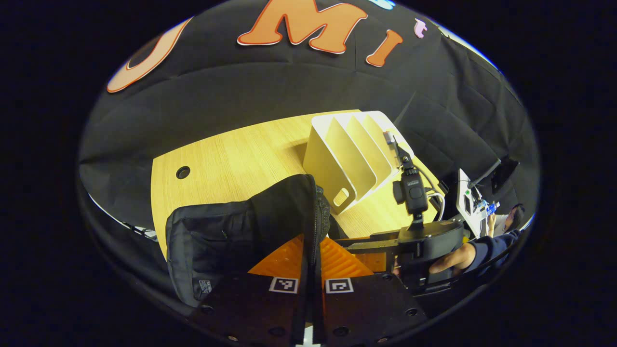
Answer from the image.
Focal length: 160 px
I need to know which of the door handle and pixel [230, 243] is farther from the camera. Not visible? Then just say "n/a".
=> n/a
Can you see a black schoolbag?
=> Yes.
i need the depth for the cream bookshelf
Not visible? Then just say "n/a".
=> 40.9 cm.
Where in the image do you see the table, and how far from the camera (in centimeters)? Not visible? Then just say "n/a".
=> [231, 154], 49.0 cm
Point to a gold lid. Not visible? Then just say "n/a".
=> n/a
